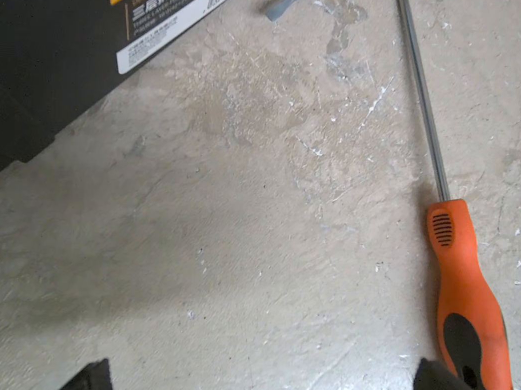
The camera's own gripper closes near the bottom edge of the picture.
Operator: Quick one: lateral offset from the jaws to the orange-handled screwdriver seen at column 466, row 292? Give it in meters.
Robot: 0.110 meters right
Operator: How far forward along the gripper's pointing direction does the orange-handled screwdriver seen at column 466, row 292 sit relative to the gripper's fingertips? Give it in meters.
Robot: 0.080 meters
